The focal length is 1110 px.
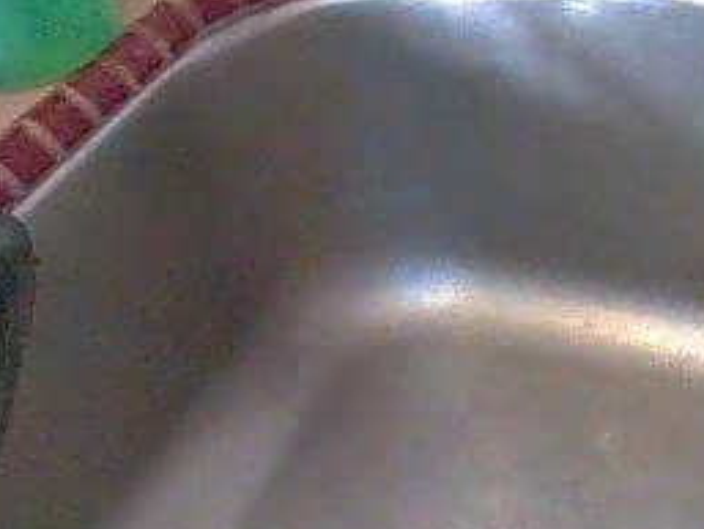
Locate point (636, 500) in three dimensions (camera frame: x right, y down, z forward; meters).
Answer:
(0.092, 0.076, 0.368)

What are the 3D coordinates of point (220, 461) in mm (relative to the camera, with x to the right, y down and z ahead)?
(-48, 71, 402)

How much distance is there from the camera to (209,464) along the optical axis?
39.9 cm

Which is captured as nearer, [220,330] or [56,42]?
[56,42]

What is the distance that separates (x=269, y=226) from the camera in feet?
1.35

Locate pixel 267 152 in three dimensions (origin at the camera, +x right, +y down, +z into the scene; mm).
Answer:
(-31, -41, 397)

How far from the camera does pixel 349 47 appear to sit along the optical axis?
38.3 cm

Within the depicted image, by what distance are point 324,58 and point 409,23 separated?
1.30 inches

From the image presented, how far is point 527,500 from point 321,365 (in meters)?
0.10

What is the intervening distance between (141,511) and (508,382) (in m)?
0.14

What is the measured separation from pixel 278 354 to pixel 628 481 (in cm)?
13.6

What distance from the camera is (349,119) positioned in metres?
0.40

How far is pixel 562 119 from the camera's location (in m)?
0.37

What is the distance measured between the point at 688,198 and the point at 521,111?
0.06 m

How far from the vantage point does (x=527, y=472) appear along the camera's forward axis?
38.4 cm

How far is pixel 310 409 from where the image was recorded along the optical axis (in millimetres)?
420

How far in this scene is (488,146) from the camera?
1.281ft

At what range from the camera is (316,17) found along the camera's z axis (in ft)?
1.24

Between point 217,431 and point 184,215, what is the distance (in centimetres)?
8.2
